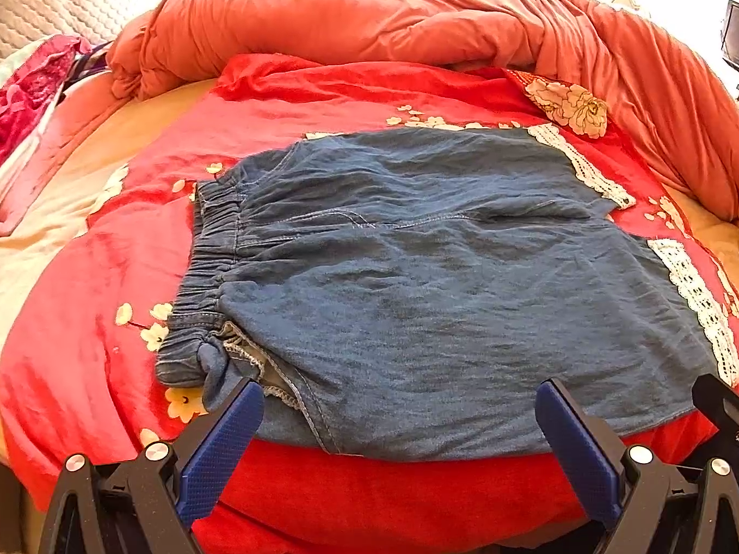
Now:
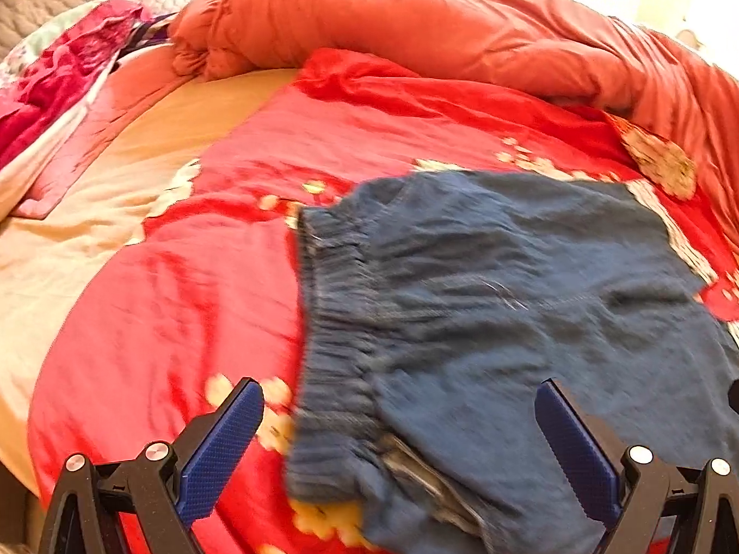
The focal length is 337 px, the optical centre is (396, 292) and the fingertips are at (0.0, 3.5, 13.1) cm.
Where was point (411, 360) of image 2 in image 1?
[257, 271]
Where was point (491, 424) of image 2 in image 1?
[321, 314]
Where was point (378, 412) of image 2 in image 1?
[222, 307]
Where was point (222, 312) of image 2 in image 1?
[132, 263]
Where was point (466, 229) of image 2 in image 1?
[327, 175]
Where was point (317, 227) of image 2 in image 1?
[207, 194]
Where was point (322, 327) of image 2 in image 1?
[197, 259]
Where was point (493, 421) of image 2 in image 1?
[326, 313]
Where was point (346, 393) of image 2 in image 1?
[204, 298]
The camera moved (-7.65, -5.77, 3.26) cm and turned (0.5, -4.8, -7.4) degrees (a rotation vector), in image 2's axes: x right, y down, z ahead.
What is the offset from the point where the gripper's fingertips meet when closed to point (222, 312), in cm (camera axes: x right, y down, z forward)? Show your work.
Same point in image 1: (132, 263)
Lens distortion: too large to triangulate
Depth by eye ≈ 18.5 cm
Right of the camera ≈ -10.6 cm
Down from the camera ≈ 1.2 cm
Offset = (right, down, depth) − fingertips = (-10.6, 1.2, 18.5) − (0.0, 3.5, 13.1) = (-10.6, -2.3, 5.4) cm
Would closing now pinch that exact spot? no
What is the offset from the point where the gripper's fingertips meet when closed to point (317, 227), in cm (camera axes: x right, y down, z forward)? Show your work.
Same point in image 1: (207, 194)
Lens distortion: too large to triangulate
Depth by eye ≈ 23.8 cm
Right of the camera ≈ -5.7 cm
Down from the camera ≈ -4.7 cm
Offset = (right, down, depth) − fingertips = (-5.7, -4.7, 23.8) − (0.0, 3.5, 13.1) = (-5.7, -8.2, 10.7) cm
Would closing now pinch that exact spot? no
